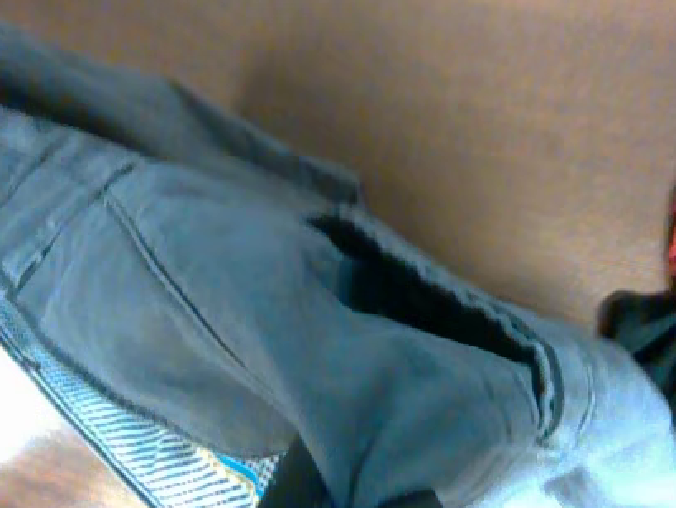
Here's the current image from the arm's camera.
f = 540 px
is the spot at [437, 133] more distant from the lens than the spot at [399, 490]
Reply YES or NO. YES
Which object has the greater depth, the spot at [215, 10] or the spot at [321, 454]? the spot at [215, 10]
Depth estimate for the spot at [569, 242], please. about 43.9 centimetres
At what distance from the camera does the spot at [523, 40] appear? about 45.7 centimetres
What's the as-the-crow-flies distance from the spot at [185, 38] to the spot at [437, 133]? about 25.6 centimetres
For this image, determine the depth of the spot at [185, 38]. about 50.7 centimetres
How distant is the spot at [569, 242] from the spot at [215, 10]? about 38.4 centimetres
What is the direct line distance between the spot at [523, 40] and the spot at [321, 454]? about 46.7 centimetres
